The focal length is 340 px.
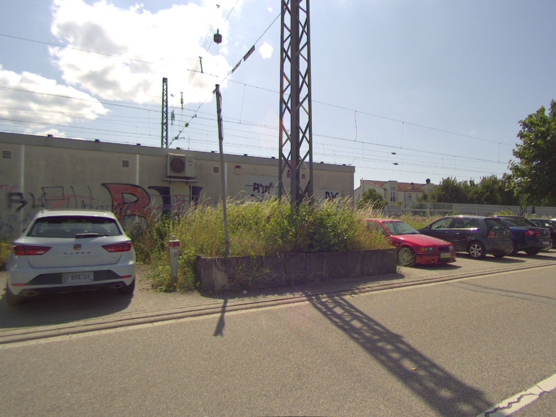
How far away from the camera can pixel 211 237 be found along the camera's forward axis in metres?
6.85

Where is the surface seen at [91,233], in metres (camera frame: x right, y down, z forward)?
(-2.73, 0.35, 5.21)

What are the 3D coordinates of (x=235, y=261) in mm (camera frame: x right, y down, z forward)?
(-762, 930, 6251)

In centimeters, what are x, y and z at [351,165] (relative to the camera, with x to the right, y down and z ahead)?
(339, -191, 1561)

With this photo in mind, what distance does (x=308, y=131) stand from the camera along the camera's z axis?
836cm

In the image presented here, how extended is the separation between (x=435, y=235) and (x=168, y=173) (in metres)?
8.87

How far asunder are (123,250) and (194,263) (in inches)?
59.7

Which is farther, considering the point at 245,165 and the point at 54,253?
the point at 245,165

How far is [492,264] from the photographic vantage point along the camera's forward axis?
9.58 metres

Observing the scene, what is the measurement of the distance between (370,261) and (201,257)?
3.90m

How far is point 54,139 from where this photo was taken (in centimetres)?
1069

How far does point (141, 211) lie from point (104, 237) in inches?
261

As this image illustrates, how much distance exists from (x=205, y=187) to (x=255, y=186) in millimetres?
1977

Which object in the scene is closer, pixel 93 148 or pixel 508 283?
pixel 508 283

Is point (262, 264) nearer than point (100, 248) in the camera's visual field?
No

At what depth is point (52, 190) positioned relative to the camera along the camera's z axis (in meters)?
10.7

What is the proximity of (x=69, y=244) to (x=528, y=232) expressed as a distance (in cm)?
1413

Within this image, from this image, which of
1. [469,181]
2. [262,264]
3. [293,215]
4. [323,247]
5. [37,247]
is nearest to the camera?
[37,247]

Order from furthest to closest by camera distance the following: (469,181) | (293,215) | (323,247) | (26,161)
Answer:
(469,181), (26,161), (293,215), (323,247)

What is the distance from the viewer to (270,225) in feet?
23.3

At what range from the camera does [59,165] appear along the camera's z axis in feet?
35.4

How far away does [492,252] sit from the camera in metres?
12.2

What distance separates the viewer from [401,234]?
33.3ft
